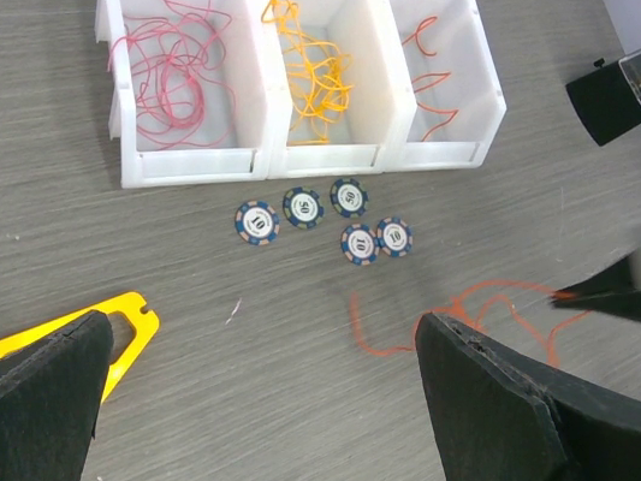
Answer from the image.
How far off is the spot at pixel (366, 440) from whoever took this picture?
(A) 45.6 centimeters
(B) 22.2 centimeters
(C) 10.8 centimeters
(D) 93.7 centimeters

(A)

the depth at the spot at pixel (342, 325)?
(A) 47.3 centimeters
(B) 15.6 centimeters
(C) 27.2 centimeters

(A)

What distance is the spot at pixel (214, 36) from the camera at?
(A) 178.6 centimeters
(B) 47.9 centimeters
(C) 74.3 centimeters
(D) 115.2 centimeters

(B)

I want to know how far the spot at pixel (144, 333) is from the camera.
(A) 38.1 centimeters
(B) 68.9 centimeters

(A)

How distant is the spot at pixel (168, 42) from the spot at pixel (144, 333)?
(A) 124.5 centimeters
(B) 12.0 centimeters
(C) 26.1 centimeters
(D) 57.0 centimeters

(C)

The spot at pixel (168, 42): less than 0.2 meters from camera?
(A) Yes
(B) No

(B)

